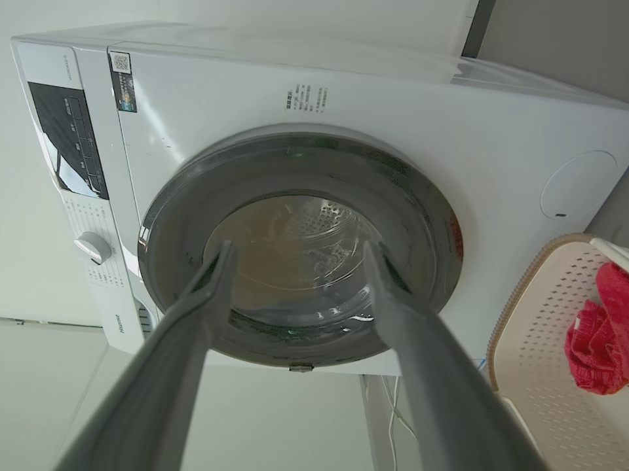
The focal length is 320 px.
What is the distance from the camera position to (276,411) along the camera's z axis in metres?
1.335

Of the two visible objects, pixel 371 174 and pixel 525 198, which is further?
pixel 525 198

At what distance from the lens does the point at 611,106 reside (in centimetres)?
42.2

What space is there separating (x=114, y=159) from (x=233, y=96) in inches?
7.36

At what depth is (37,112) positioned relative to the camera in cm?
38.8

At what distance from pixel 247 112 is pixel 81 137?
0.225 metres

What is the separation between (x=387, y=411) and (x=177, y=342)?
61.08 inches

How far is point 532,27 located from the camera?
70.9cm

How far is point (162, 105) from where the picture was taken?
374mm

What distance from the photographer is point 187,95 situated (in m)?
0.370

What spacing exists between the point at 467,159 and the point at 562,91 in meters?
0.164

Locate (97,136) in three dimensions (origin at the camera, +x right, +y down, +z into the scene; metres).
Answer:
(-0.280, -0.128, 0.397)

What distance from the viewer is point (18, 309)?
1413 mm

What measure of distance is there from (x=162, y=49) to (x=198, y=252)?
0.899ft

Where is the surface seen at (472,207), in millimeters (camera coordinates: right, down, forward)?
(231, -42, 489)

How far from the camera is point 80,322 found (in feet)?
4.907

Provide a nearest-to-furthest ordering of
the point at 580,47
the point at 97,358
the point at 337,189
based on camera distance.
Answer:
the point at 337,189
the point at 580,47
the point at 97,358

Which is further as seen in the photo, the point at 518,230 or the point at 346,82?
the point at 518,230

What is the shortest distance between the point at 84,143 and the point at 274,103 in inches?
10.24

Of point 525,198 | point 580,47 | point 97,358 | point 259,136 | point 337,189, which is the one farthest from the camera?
point 97,358

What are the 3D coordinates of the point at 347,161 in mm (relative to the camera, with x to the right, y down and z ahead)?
(38, -86, 380)

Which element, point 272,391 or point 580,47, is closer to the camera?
point 580,47

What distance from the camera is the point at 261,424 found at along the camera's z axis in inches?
50.44
